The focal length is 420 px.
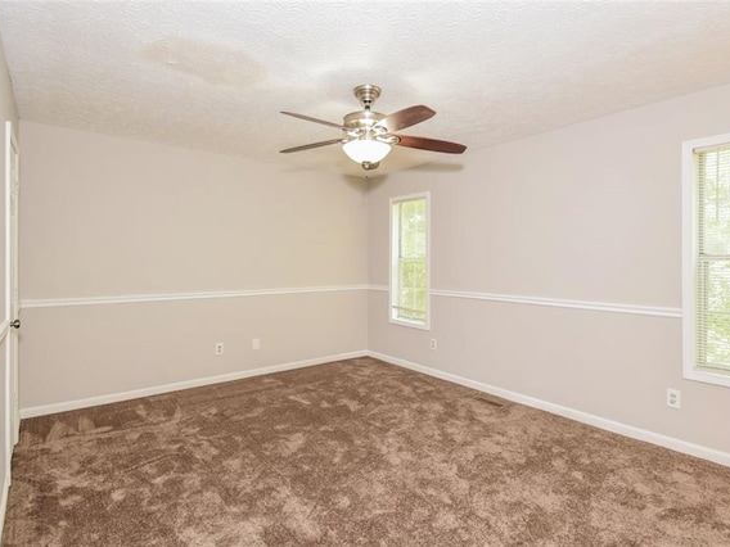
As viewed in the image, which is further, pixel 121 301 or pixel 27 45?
pixel 121 301

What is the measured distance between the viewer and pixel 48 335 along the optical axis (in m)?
3.60

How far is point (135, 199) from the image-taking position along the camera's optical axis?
13.1 ft

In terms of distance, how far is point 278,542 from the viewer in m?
1.96

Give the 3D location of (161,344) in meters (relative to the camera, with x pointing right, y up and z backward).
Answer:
(-2.00, -0.70, -4.16)

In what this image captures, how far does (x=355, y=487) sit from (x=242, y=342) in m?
2.66

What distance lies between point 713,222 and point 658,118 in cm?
81

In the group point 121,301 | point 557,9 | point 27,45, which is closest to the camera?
point 557,9

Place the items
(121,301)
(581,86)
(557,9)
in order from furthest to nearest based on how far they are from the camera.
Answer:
(121,301)
(581,86)
(557,9)

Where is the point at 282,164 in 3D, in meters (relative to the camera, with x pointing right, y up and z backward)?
(-0.96, 1.26, -4.89)

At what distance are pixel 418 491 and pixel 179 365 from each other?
2898 mm

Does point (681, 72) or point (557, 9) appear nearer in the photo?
point (557, 9)

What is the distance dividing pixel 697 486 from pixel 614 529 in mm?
796

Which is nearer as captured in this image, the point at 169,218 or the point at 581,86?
the point at 581,86

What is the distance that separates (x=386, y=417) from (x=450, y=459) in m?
0.83

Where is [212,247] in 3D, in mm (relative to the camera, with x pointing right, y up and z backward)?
(-1604, 277, -4459)

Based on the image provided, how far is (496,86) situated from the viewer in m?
2.66

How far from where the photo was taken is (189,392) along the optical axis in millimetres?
4165

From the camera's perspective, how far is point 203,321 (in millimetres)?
4422

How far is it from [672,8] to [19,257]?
4.62 metres

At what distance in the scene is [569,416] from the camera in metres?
3.42

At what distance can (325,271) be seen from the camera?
535 cm

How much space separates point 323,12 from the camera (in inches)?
74.2
